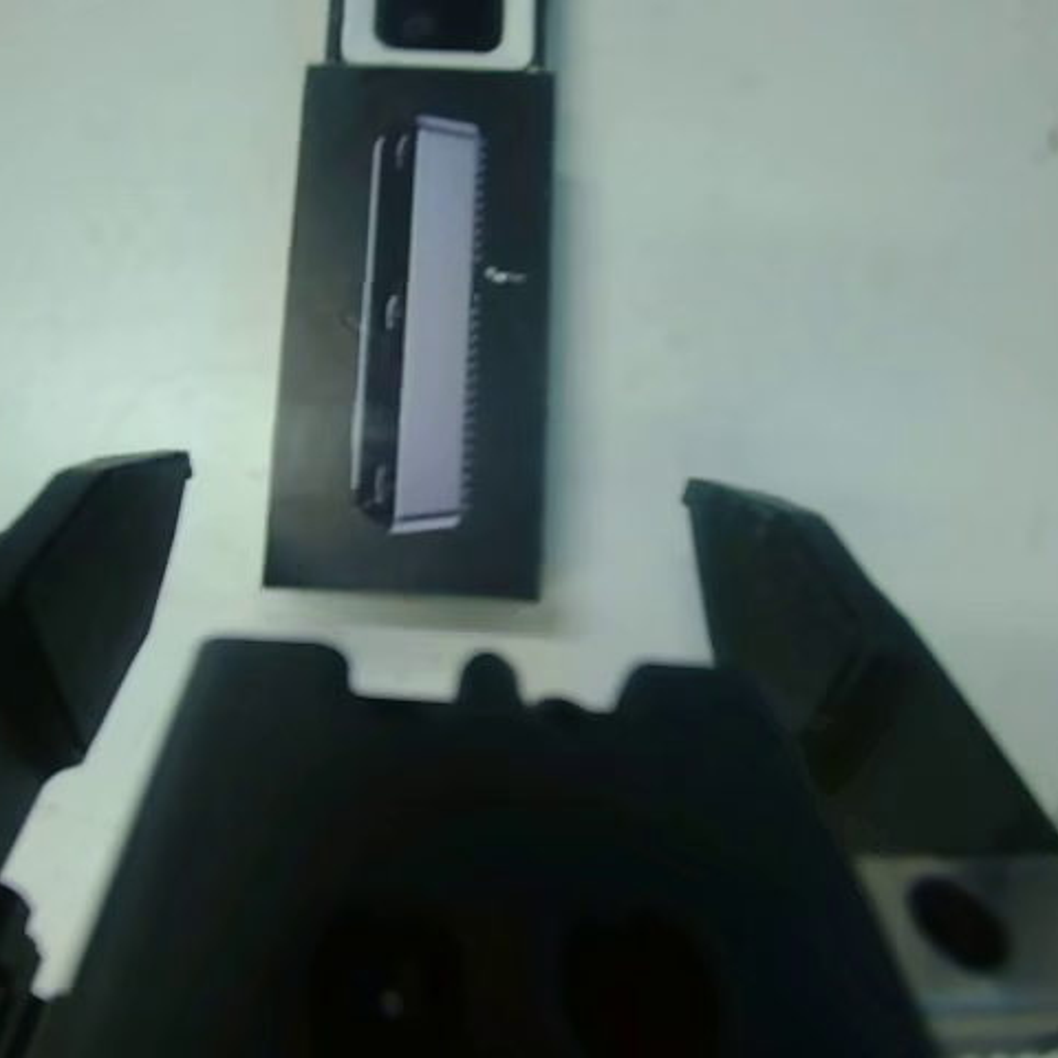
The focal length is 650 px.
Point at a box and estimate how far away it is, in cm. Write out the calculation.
Position in the image: (413, 380)
Opposite edges: (401, 592), (428, 68)
Size in the image = sqrt((428 - 401)**2 + (592 - 68)**2) = 525 px
Actual size ~ 11.0 cm
Depth = focal length * actual size / size in the image = 650 * 11.0 / 525 = 13.6 cm
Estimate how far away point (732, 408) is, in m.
0.152
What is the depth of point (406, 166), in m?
0.133
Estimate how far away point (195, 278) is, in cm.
15.9
